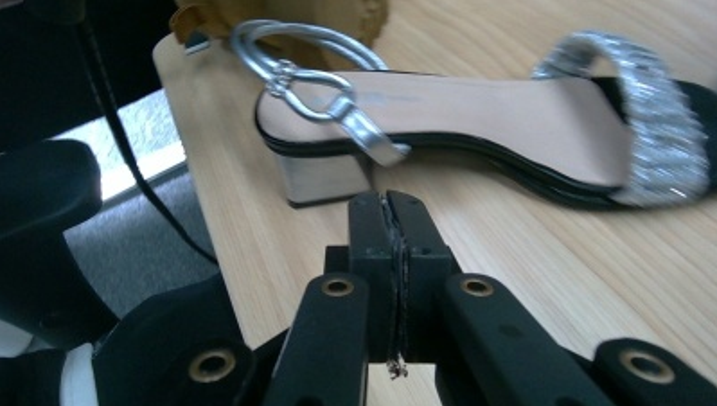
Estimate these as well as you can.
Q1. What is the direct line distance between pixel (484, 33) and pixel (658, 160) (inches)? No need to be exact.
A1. About 6 in.

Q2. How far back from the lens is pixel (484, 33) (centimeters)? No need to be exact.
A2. About 28 cm.

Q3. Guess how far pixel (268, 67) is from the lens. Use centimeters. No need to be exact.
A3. About 16 cm.

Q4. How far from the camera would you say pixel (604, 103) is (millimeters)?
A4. About 212 mm.

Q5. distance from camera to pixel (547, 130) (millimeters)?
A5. About 205 mm.

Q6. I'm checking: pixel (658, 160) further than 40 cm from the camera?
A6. No.

